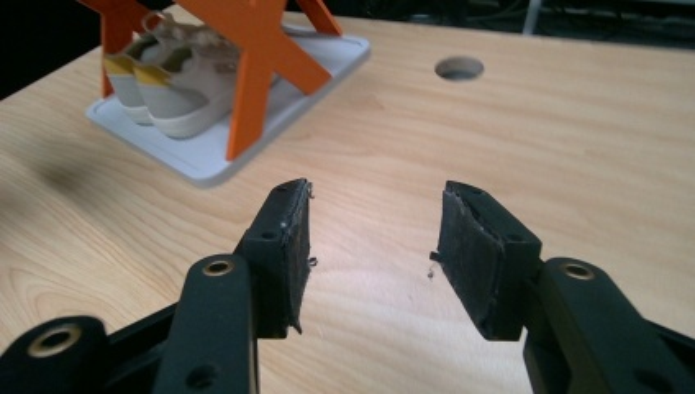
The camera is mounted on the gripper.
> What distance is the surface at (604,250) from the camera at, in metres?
0.22 metres
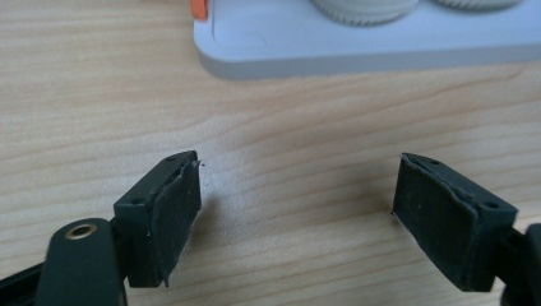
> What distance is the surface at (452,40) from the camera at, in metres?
0.13 metres
